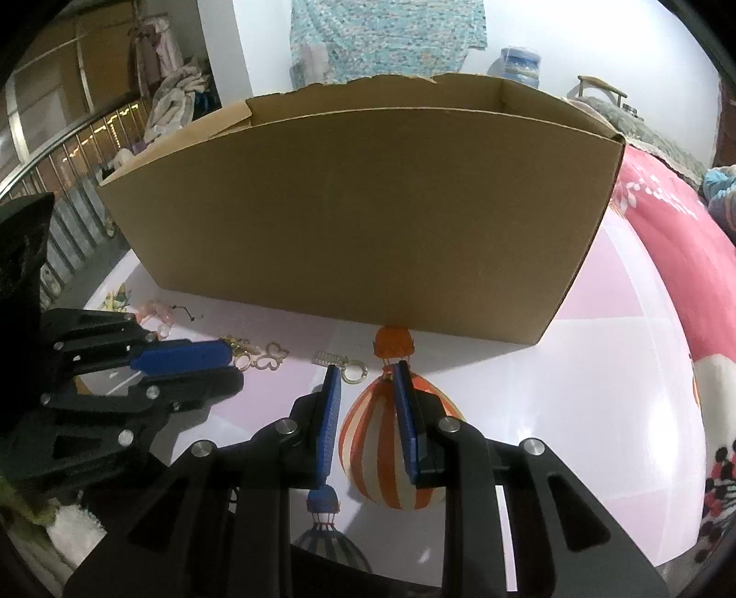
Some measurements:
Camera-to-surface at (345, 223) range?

Roughly 10.5 cm

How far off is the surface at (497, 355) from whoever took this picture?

Roughly 13.4 cm

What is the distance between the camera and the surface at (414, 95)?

Roughly 22.0 cm

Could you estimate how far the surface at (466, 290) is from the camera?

Roughly 11.7 cm

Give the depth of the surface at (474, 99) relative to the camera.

Roughly 20.4 cm

